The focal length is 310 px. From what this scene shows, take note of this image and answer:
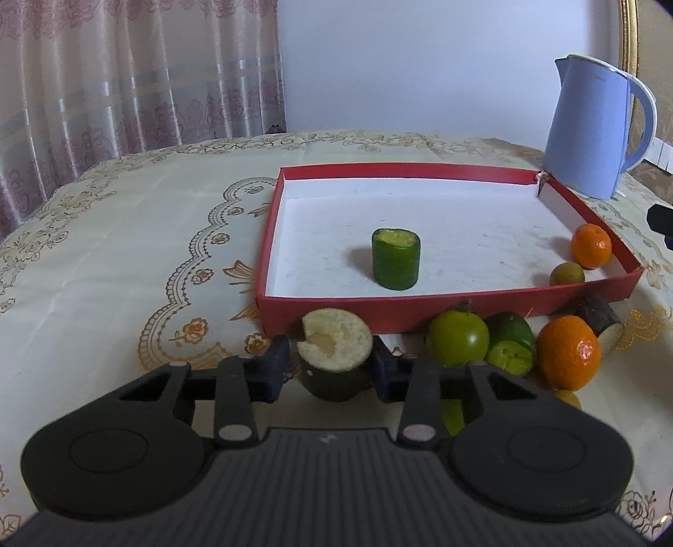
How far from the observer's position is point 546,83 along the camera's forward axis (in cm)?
71.4

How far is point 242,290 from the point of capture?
21.2 centimetres

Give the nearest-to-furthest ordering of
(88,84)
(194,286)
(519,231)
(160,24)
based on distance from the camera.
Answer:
(194,286)
(519,231)
(88,84)
(160,24)

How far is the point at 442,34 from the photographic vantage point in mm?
776

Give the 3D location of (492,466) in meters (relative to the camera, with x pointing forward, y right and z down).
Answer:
(0.045, 0.031, 0.038)

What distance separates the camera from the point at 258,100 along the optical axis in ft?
3.58

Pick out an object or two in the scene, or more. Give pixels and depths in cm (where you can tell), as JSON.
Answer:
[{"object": "red tray", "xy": [421, 307], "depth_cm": 16.0}, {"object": "blue kettle", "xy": [589, 126]}, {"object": "small yellow-green fruit", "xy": [567, 274], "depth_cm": 17.9}, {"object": "green round fruit", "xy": [459, 339], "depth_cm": 14.2}, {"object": "cut green fruit", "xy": [511, 343], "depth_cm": 14.0}]

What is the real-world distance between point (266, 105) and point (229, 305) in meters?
1.18

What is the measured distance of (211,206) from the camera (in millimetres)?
318

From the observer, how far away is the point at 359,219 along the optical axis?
0.917 ft

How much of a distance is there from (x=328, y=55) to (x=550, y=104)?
0.81m

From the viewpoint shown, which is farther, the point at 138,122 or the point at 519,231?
the point at 138,122

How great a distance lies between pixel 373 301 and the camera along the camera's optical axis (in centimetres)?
15.5

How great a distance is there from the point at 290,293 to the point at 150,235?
173 millimetres

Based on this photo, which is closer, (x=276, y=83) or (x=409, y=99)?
(x=409, y=99)

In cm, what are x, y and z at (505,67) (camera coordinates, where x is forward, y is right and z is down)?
(75.3, 58.2, -65.4)

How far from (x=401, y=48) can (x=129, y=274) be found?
1071 mm

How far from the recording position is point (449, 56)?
32.18 inches
